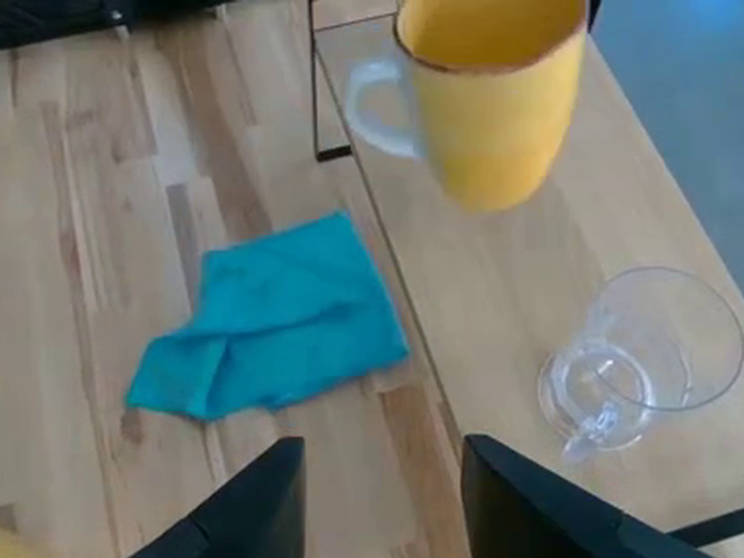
- How far does the TCP still need to travel forward to reach the level of the orange-lined mug at [500, 139]? No need to be exact. Answer in a sentence.
- The approach depth from the fingertips to the orange-lined mug at [500, 139] is about 0.24 metres.
- Give the straight-line distance between the teal cloth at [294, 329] and the tool tip. No need to be exact. Tell me briefly.
- Distance from the fingertips to the teal cloth: 0.42 metres.
- how much sideways and how much vertical for the gripper to target the orange-lined mug at [500, 139]
No need to be exact. Answer in a sentence.
- In the plane at right angles to the fingers, the tool must move to align with the orange-lined mug at [500, 139] by 0.07 metres right and 0.04 metres up.
